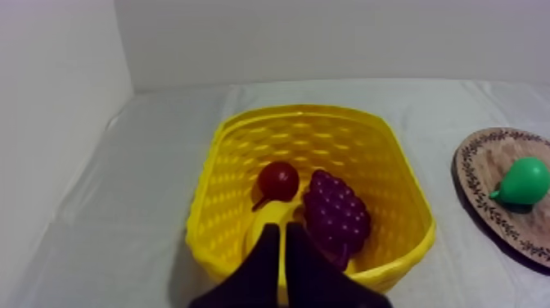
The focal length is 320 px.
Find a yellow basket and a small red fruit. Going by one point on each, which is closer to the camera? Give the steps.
Yellow basket: at (224, 205), depth ≈ 31.2 cm
Small red fruit: at (278, 180), depth ≈ 35.8 cm
Depths: 31.2 < 35.8
Closer to the camera: yellow basket
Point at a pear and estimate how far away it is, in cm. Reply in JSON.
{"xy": [520, 180], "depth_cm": 32.0}
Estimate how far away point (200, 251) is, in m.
0.21
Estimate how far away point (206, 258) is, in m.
0.20
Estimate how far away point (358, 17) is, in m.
0.62
